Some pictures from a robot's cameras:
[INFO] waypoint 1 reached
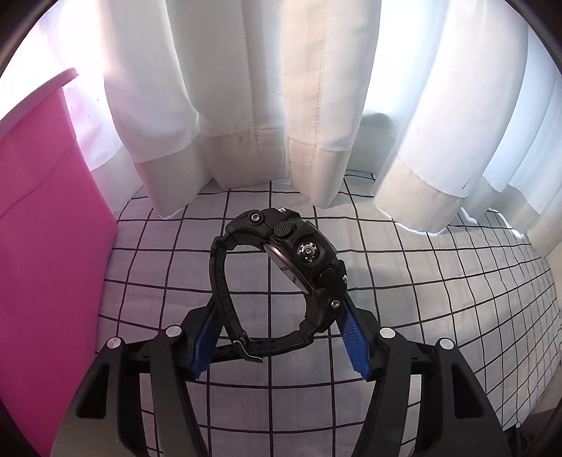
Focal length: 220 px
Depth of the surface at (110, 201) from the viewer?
Around 219 millimetres.

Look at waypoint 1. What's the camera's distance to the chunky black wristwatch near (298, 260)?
Around 87 millimetres.

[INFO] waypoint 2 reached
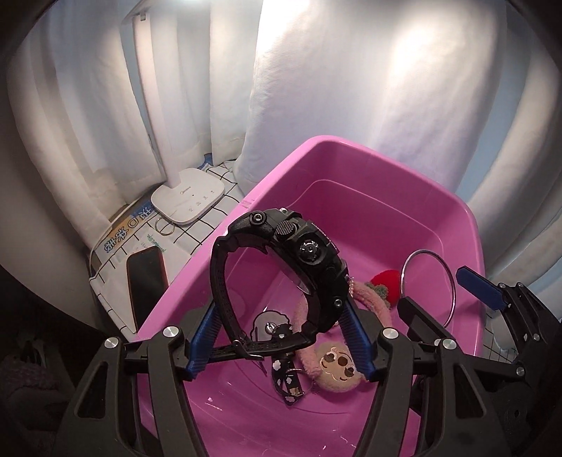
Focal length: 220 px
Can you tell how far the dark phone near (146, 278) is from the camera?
It's roughly 313 millimetres from the lens.

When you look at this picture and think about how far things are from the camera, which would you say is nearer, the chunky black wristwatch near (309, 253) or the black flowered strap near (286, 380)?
Should be the chunky black wristwatch.

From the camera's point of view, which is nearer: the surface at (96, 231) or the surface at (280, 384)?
The surface at (280, 384) sits closer.

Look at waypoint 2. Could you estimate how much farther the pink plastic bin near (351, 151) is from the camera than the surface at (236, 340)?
164 millimetres farther.

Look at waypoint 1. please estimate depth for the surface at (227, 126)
The camera is 205 millimetres from the surface at (227, 126).

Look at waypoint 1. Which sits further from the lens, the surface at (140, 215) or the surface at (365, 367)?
The surface at (140, 215), it's more distant.

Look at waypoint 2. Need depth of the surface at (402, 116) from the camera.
The surface at (402, 116) sits about 208 millimetres away.

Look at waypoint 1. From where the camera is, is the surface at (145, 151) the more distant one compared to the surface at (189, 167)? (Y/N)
N

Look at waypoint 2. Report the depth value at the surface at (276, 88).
225 millimetres, roughly.

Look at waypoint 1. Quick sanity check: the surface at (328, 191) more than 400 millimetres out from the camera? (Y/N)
N

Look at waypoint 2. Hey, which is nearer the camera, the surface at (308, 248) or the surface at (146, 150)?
The nearer one is the surface at (308, 248).

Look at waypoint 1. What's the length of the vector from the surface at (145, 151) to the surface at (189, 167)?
Roughly 59 millimetres.

